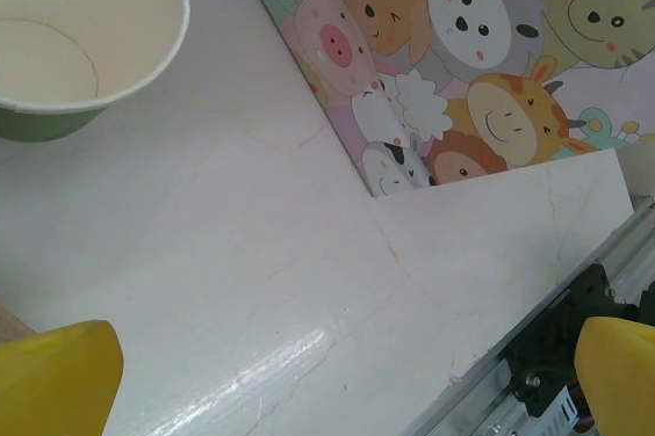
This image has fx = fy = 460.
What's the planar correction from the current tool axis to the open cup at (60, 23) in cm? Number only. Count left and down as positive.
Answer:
+14.2, -4.2
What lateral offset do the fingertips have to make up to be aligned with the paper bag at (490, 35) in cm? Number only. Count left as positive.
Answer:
-6.9
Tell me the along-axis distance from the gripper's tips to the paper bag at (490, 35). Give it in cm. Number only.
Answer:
15.6
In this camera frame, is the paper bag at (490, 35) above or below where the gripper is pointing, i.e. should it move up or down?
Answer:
up
